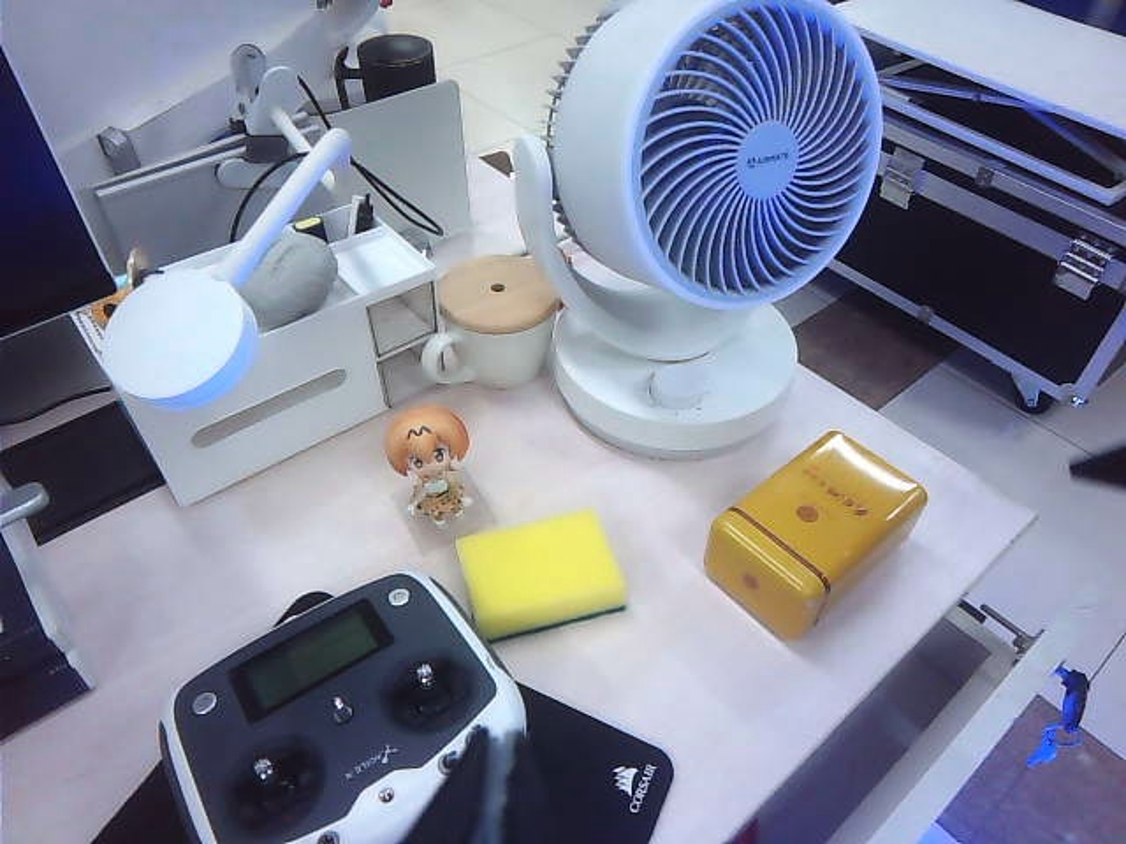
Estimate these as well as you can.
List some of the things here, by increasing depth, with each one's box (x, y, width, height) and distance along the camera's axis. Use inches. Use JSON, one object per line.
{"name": "white desk lamp", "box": [102, 128, 248, 280], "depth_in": 13.5}
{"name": "black mouse pad", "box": [95, 686, 577, 158], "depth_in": 18.3}
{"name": "white fan", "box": [515, 0, 366, 457], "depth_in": 19.0}
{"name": "yellow tin box", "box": [706, 431, 221, 207], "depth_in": 20.1}
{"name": "anime figurine", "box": [384, 404, 89, 122], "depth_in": 20.9}
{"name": "yellow sponge", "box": [456, 510, 170, 130], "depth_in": 21.0}
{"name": "gray stone", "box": [239, 227, 99, 104], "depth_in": 22.0}
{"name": "white storage box", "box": [121, 225, 315, 280], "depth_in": 23.9}
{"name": "white mug", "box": [420, 313, 134, 76], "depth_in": 26.4}
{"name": "black mug", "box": [334, 33, 102, 76], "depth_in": 33.7}

